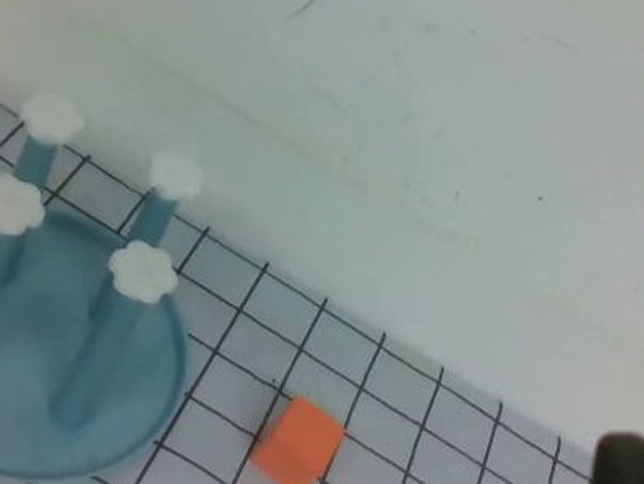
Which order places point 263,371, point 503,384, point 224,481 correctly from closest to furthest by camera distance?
1. point 224,481
2. point 263,371
3. point 503,384

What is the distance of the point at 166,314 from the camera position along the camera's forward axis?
2.021 feet

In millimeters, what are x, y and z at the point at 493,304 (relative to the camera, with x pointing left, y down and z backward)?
(-113, 41, -657)

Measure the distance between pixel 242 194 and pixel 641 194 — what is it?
0.249 meters

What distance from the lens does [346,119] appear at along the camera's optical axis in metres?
0.595

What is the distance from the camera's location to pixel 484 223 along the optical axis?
2.022 ft

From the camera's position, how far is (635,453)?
0.108 metres

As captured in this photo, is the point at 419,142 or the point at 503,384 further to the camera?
the point at 503,384

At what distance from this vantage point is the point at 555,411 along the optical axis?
70.3cm

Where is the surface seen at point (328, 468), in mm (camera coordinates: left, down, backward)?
(-4, 140, -607)

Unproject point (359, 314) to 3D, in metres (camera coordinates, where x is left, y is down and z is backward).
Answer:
(-0.026, 0.051, -0.696)

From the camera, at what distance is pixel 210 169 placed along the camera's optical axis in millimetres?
652

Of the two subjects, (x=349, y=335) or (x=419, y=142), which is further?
(x=349, y=335)

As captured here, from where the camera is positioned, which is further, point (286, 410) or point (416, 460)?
point (416, 460)

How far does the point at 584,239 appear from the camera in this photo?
0.602m

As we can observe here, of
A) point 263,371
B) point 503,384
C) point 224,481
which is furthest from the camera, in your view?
point 503,384

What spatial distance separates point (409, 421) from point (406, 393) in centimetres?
2.1

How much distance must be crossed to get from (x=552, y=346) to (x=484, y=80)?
206 millimetres

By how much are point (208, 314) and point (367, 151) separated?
148 millimetres

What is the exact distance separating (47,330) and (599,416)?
37.9cm

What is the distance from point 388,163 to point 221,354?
0.160m

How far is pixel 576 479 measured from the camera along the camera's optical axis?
0.699m

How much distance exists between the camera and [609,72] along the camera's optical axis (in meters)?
0.529
